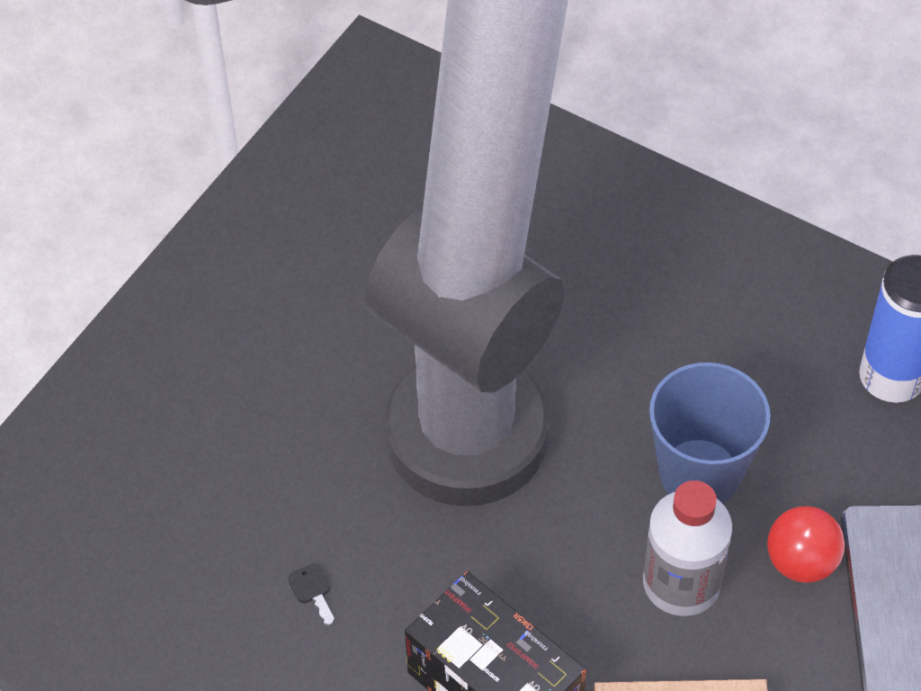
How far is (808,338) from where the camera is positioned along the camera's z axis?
172.8 centimetres

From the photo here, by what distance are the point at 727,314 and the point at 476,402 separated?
0.280 metres

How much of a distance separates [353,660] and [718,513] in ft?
0.953

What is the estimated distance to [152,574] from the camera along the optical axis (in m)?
1.613

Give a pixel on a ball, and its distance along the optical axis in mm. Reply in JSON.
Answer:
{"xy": [806, 544], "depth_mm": 1561}

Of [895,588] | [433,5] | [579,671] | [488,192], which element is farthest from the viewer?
[433,5]

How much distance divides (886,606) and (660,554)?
183 millimetres

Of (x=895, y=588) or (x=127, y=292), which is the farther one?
(x=127, y=292)

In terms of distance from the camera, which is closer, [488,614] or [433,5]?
[488,614]

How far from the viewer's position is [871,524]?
5.304 ft

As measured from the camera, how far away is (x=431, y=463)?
1.625m

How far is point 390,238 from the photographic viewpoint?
4.900 feet

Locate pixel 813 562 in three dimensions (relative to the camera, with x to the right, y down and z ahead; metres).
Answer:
(0.259, 0.160, 1.563)

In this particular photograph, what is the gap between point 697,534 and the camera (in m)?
1.510

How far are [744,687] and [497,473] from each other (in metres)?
0.248

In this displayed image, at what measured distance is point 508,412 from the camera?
1.612 meters

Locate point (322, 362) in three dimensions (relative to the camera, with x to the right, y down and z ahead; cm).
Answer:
(-11.2, 1.3, 172.0)

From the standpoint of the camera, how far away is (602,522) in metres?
1.634

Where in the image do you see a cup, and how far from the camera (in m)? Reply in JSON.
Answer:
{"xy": [707, 426], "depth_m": 1.658}
